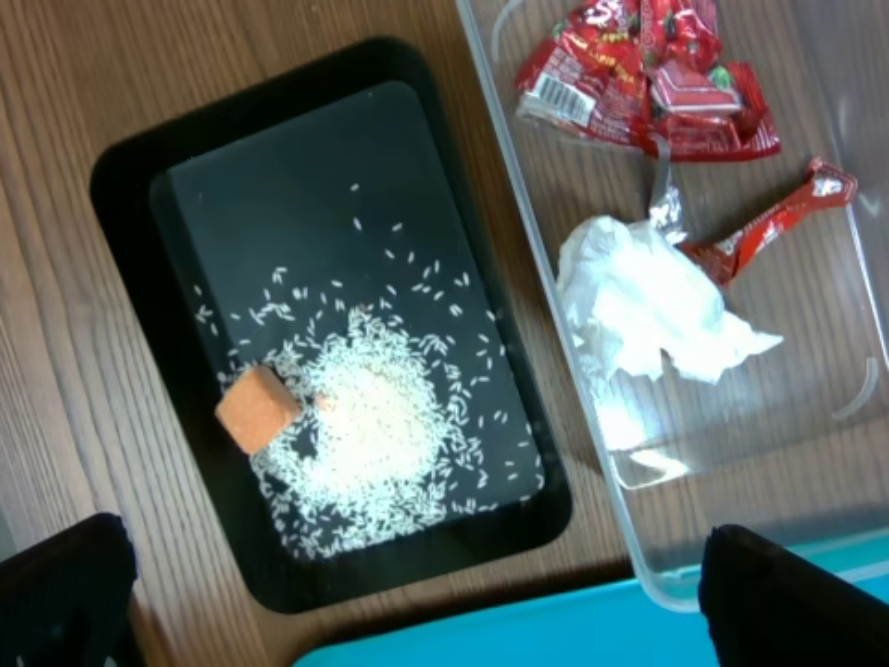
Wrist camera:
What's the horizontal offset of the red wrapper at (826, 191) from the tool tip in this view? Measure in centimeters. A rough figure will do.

20 right

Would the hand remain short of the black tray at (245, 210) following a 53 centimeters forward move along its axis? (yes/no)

No

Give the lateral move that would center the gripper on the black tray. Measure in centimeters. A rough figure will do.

10 left

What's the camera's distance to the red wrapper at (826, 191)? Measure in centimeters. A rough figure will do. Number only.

30

